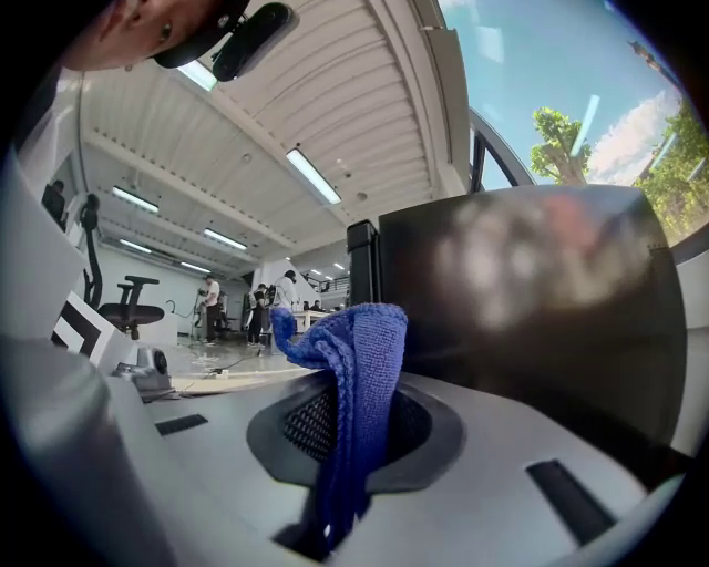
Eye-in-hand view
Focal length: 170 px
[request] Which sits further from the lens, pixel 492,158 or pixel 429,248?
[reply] pixel 492,158
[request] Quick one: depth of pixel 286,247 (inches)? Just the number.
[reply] 185.5
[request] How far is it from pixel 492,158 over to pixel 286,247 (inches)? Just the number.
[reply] 196.5
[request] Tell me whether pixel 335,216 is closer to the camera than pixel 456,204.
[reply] No
